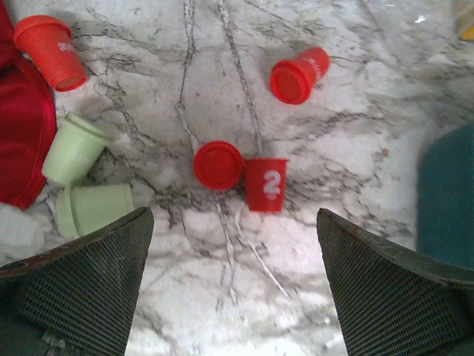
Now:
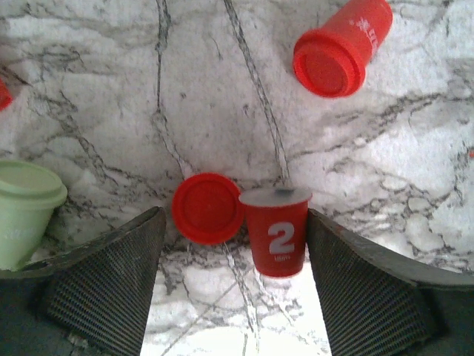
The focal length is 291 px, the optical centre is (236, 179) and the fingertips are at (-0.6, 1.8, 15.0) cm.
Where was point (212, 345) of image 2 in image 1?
[198, 272]
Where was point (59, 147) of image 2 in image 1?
[109, 116]
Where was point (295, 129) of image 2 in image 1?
[269, 124]
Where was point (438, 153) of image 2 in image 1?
[362, 150]
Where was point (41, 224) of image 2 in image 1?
[94, 157]
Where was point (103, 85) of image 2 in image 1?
[146, 81]
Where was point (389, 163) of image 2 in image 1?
[330, 153]
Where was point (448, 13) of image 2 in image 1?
[366, 67]
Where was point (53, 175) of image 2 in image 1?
[104, 130]
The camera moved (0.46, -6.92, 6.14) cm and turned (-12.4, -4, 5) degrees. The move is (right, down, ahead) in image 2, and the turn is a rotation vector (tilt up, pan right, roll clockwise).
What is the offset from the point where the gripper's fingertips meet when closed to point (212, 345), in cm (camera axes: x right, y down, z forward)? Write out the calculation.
In image 1: (198, 272)
Lens distortion: small
Without the rotation = (198, 272) rotated by (12.4, 4, -5) degrees = (225, 208)
Disparity in y = 208 - 345 = -137 px
Pixels from centre = 208 - 179 = 29 px
Depth = (focal length * move down - pixels from centre * move ahead) / disparity = (291 * (-6.92) - 29 * 6.14) / (-137) = (-2013.72 - 178.06) / (-137) = -2191.78 / (-137) = 16.0 cm
Right of the camera = (x - centre x) * depth / focal length = (212 - 236) * 16.0 / 291 = -1.3 cm
Down from the camera = (y - centre y) * depth / focal length = (345 - 179) * 16.0 / 291 = 9.1 cm
Offset = (right, down, depth) - fingertips = (-1.3, 9.1, 16.0) - (-0.6, 1.8, 15.0) = (-0.7, 7.3, 1.0) cm
If I closed now, would that point be between the fingertips? no
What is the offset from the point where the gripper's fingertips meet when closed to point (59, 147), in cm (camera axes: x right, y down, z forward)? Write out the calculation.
In image 1: (109, 116)
Lens distortion: small
Without the rotation = (109, 116) rotated by (12.4, 4, -5) degrees = (117, 60)
Disparity in y = 60 - 147 = -87 px
Pixels from centre = 60 - 179 = -119 px
Depth = (focal length * move down - pixels from centre * move ahead) / disparity = (291 * (-6.92) - (-119) * 6.14) / (-87) = (-2013.72 - (-730.66)) / (-87) = -1283.06 / (-87) = 14.7 cm
Right of the camera: about -9.1 cm
Down from the camera: about -1.6 cm
Offset = (right, down, depth) - fingertips = (-9.1, -1.6, 14.7) - (-0.6, 1.8, 15.0) = (-8.5, -3.4, -0.3) cm
If I closed now, would that point be between the fingertips? no
